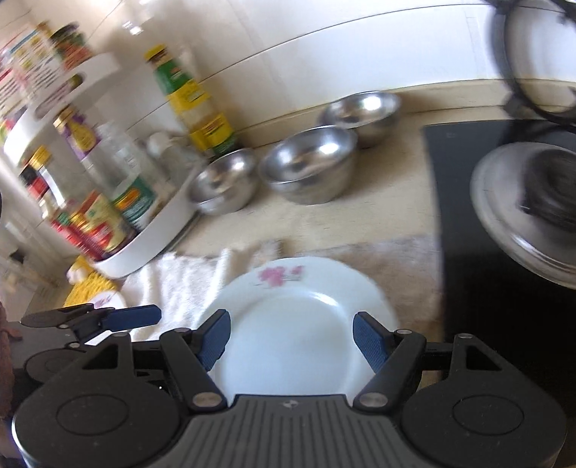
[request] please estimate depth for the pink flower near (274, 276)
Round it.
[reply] 24 cm
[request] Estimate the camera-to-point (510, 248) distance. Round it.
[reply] 18 cm
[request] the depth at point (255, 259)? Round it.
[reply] 30 cm
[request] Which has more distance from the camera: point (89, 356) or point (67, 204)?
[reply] point (67, 204)
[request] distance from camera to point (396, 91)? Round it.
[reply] 37 cm
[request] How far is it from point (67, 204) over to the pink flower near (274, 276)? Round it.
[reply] 32 cm
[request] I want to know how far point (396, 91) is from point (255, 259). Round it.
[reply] 33 cm
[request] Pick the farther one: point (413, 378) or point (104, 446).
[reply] point (413, 378)
